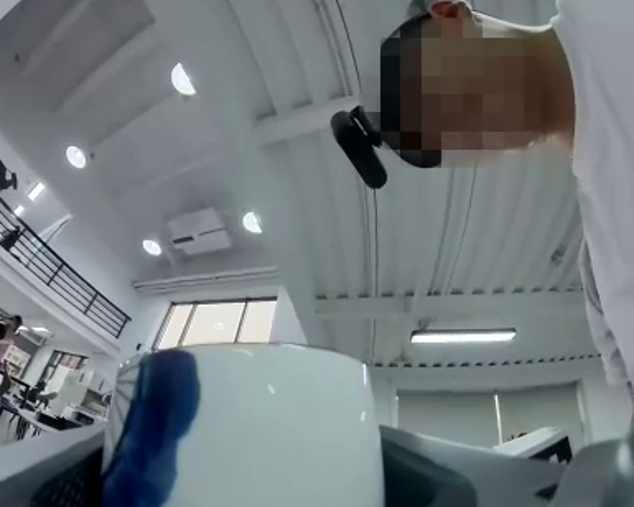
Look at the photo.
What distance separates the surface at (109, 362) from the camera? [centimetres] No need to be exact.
Approximately 455 cm

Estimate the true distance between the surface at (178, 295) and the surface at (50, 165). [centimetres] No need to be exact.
Approximately 485 cm

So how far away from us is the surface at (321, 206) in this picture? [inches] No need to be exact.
Approximately 79 in

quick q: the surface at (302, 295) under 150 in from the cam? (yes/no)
Yes

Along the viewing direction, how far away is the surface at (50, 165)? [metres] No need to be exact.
Approximately 3.74 m

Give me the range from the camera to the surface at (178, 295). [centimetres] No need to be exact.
Approximately 612 cm

